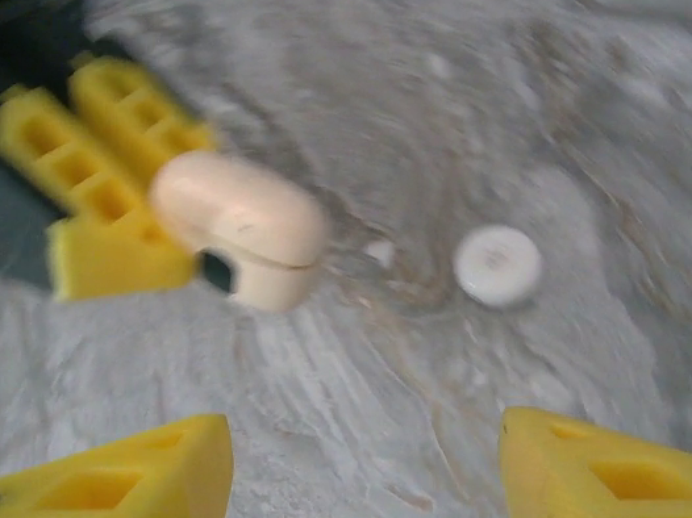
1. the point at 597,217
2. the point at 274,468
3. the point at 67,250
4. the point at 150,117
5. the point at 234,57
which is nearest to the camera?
the point at 67,250

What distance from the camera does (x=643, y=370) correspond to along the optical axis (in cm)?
26.5

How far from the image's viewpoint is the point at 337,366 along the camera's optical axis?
0.311 metres

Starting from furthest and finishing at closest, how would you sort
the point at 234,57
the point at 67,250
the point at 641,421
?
1. the point at 234,57
2. the point at 641,421
3. the point at 67,250

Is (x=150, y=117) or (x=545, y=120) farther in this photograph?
(x=545, y=120)

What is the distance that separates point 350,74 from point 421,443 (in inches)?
12.07

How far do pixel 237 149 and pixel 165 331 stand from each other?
0.162 meters

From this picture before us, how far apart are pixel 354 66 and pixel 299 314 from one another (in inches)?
9.16

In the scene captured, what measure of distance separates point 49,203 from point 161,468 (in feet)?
0.286

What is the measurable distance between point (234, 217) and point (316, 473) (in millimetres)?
204

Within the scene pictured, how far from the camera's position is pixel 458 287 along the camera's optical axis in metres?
0.316

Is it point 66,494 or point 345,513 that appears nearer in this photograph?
point 66,494

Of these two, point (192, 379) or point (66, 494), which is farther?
point (192, 379)

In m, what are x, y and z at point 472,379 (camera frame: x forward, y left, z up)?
(0.286, -0.071, -0.067)

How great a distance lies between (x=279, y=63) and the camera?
470 millimetres

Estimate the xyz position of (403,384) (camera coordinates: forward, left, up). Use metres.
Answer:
(0.295, -0.033, -0.071)

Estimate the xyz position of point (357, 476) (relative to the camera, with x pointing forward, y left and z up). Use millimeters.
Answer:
(277, -6, -116)

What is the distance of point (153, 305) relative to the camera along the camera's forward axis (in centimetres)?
36.9

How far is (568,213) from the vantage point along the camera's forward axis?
1.050ft

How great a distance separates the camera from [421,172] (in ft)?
1.201

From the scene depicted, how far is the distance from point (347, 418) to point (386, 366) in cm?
3.7

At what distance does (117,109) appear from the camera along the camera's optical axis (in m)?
0.148

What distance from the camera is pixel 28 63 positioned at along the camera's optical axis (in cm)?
15.7
